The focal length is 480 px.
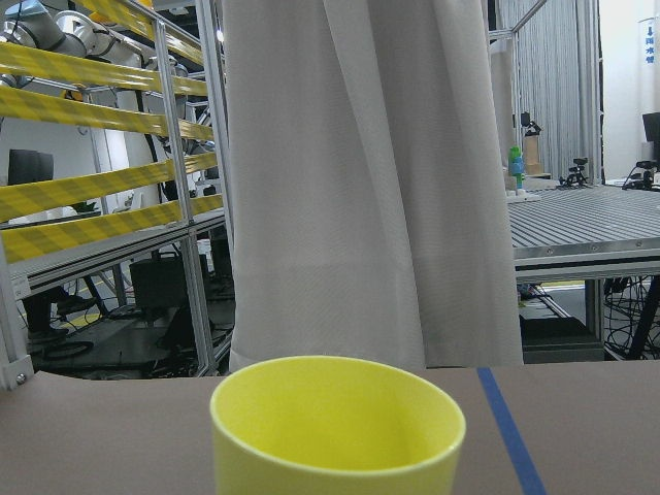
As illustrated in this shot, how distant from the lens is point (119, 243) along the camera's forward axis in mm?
1590

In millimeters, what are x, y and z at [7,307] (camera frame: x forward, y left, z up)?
(394, 266, -48)

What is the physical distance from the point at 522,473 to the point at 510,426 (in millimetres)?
43

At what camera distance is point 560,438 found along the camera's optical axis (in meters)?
0.268

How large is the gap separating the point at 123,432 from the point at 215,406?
0.199 m

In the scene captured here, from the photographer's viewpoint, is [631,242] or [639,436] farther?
[631,242]

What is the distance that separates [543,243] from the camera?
927 mm

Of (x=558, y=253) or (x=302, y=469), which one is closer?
(x=302, y=469)

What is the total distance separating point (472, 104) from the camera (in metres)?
0.788

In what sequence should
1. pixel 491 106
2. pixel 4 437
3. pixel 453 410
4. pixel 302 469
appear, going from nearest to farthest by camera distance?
pixel 302 469 < pixel 453 410 < pixel 4 437 < pixel 491 106

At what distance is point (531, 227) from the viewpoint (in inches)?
44.55

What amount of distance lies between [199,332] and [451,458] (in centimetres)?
212.2

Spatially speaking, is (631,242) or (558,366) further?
(631,242)

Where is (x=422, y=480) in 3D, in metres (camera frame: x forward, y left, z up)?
(0.150, -0.029, -0.072)

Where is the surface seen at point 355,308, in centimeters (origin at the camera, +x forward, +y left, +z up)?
(93.9, -4.9, -11.6)

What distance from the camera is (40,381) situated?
16.28 inches

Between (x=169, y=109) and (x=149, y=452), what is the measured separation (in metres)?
1.919

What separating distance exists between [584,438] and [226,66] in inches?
32.37

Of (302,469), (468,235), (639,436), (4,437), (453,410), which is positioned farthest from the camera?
(468,235)

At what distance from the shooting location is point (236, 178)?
897 millimetres

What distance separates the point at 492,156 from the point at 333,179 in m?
0.290

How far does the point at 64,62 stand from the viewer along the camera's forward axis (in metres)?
1.457

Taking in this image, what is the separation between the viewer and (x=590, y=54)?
1.874m
